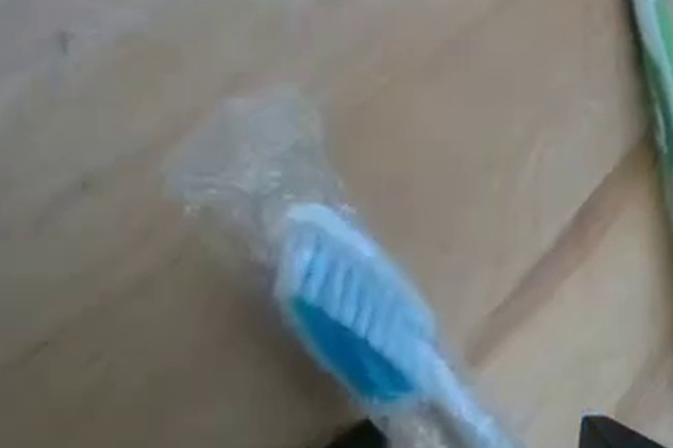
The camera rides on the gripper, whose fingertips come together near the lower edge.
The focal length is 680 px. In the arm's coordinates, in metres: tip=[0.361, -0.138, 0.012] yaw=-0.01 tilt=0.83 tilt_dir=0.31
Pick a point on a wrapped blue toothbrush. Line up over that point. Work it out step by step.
Wrapped blue toothbrush: at (415, 390)
Going straight down, the gripper lands at: (453, 431)
Offset right in the picture ≈ -0.009 m
Offset up in the picture ≈ 0.009 m
Picture right, in the arm's axes = (cos(yaw), sin(yaw)) = (cos(-0.01), sin(-0.01)) = (1.000, -0.010)
Picture up, in the arm's axes = (-sin(yaw), cos(yaw)) = (0.010, 1.000)
Move = offset right × picture right + offset up × picture up = -0.009 × (1.000, -0.010) + 0.009 × (0.010, 1.000) = (-0.009, 0.009) m
New position = tip + move = (0.361, -0.138) + (-0.009, 0.009) = (0.352, -0.129) m
Distance to move = √((-0.009)² + 0.009²) = 0.013 m
Lined up before moving (within 0.02 m)? 0.013 < 0.02, so yes
